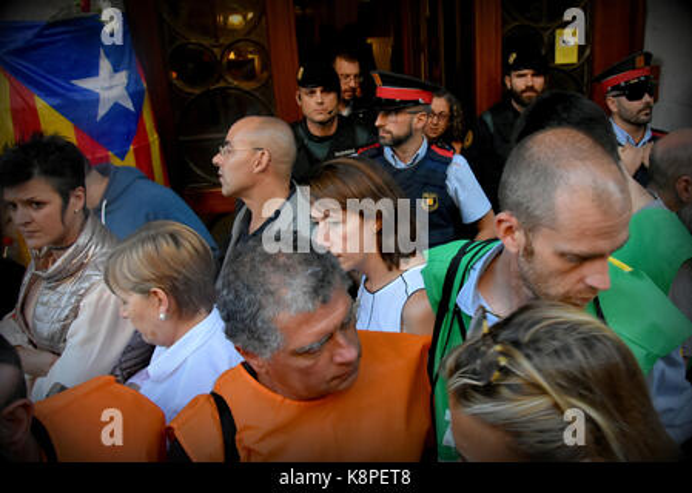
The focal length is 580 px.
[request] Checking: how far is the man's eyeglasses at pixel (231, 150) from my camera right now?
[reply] 188.0 cm
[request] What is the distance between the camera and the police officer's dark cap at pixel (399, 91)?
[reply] 217.8 cm
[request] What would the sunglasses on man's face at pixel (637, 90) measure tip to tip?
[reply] 15.2 cm
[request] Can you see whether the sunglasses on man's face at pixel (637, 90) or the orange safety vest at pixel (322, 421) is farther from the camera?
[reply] The sunglasses on man's face
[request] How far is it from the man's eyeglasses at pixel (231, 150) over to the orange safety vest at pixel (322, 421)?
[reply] 102.1 cm
